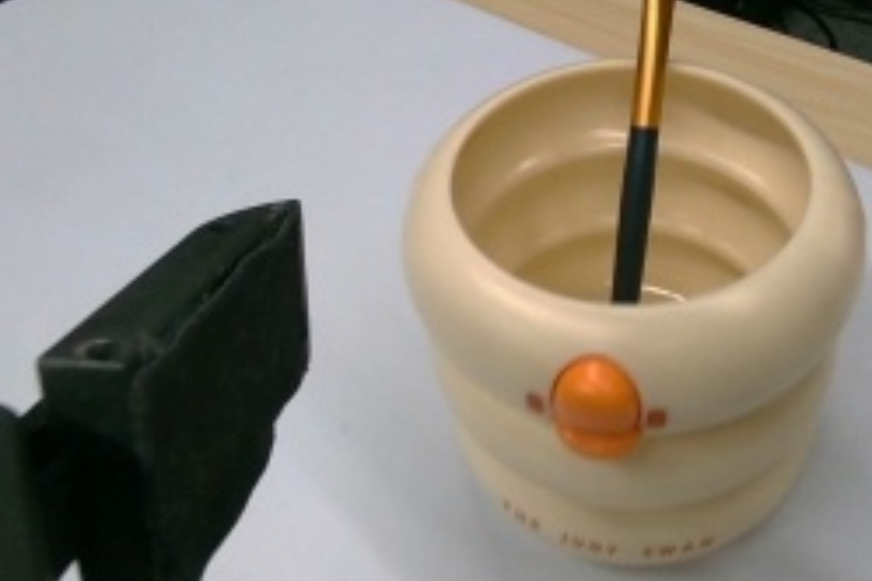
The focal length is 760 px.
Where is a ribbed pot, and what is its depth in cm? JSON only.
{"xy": [632, 341], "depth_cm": 13.8}
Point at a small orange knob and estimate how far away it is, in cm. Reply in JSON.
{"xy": [597, 393], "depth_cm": 13.7}
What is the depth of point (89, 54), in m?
0.420
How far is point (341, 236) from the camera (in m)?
0.298
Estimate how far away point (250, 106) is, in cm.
36.8
